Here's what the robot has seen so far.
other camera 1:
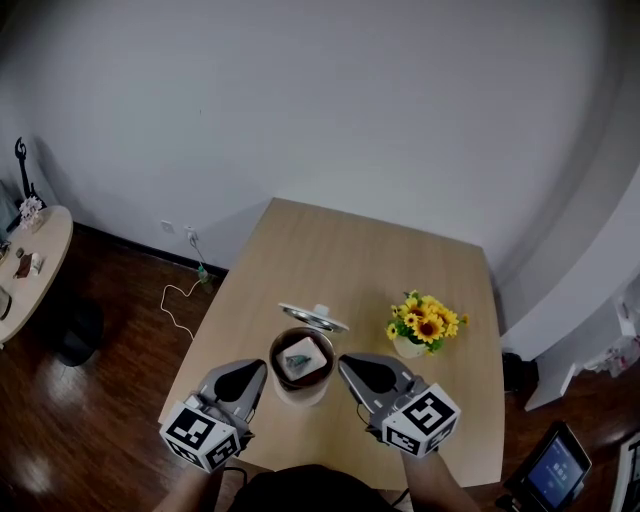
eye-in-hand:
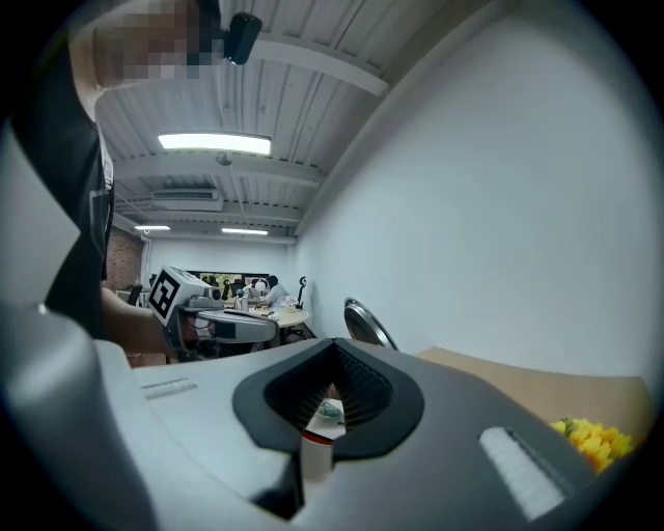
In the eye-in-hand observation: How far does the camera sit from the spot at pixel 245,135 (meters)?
It's about 1.02 m away.
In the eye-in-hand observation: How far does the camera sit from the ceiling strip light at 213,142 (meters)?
It's roughly 0.99 m from the lens.
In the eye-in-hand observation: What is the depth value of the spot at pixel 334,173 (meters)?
It's 1.85 m away.
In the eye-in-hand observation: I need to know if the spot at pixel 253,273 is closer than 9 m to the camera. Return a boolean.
true
